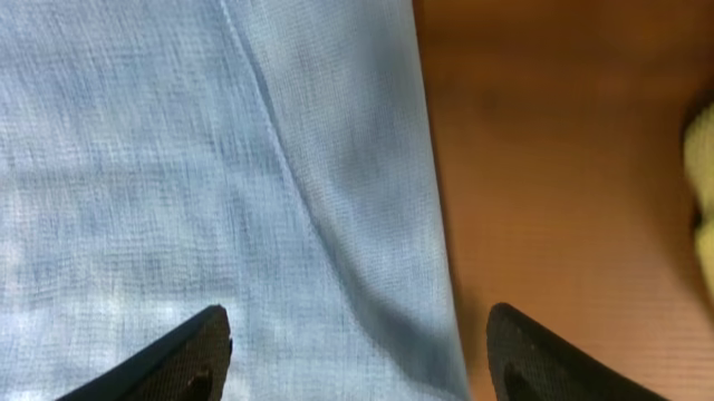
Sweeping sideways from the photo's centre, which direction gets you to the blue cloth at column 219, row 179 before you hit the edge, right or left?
Left
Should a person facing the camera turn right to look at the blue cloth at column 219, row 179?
Yes
